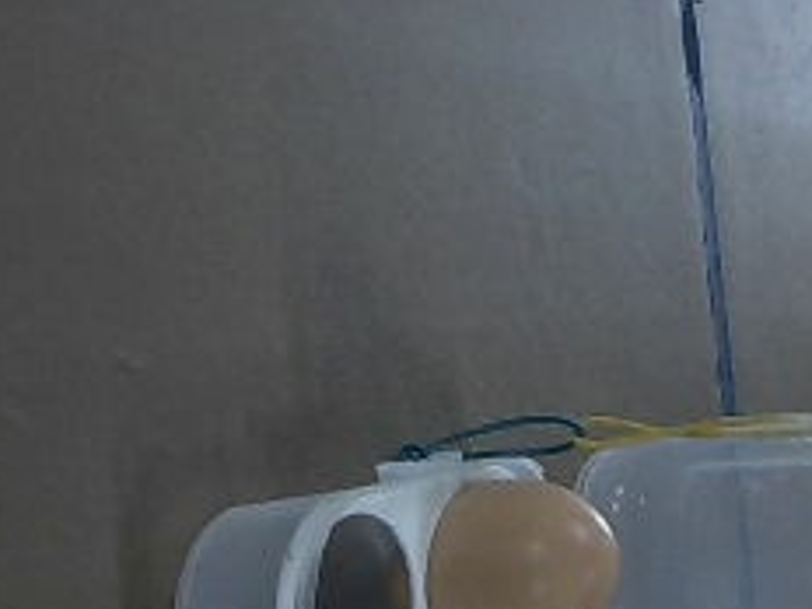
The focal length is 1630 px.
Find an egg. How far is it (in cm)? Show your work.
Pixel: (526, 565)
Endpoints: (428, 574), (617, 574)
Apparent size = 617 - 428 = 189 px
Physical size ≈ 4.5 cm
Distance = focal length × physical size / apparent size = 1630 × 4.5 / 189 = 38.8 cm
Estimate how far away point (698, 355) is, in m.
0.583
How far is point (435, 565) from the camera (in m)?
0.379
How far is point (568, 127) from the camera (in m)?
0.533
